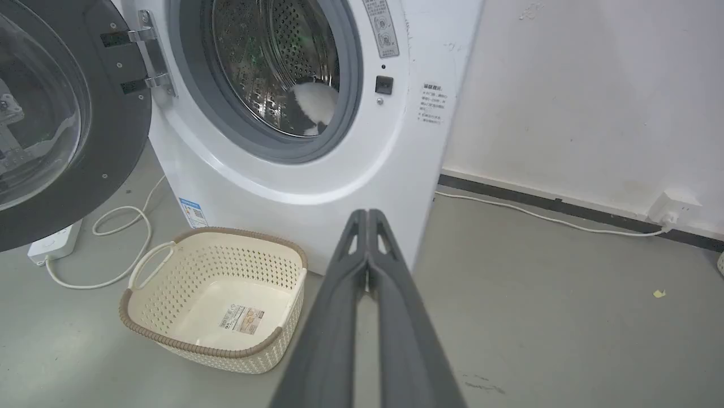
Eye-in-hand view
Input: does the surface at <530, 168> exceed 350 millimeters in distance from the camera
Yes or no?
Output: Yes.
Input: Is the surface at <474, 237> more in the foreground than the surface at <405, 191>? Yes or no?
Output: No.
Input: Which has the larger distance to the camera, the surface at <544, 85> or the surface at <392, 122>?
Output: surface at <544, 85>
Input: What's the camera's distance to the surface at <643, 292> in mm?
Output: 681
Input: Given 890 millimeters, is the surface at <178, 84> nearer the camera than that? Yes or no?
Output: Yes.
Input: What's the length of the vector from the surface at <392, 122> to the surface at <530, 168> in mm?
Output: 678
Input: What's the distance between the surface at <474, 237> and the surface at <643, 292> in mm?
Output: 441
